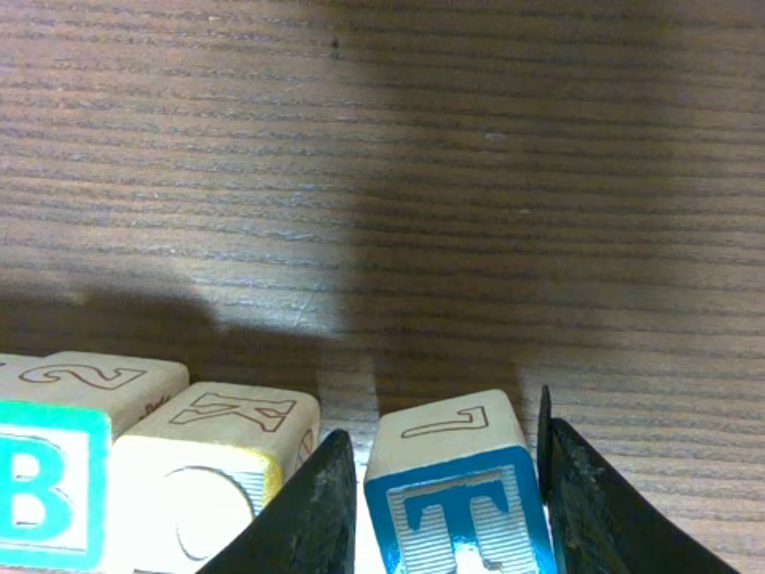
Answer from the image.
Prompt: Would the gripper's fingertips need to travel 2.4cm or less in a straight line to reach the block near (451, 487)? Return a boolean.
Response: true

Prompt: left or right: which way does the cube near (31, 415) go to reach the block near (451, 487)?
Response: right

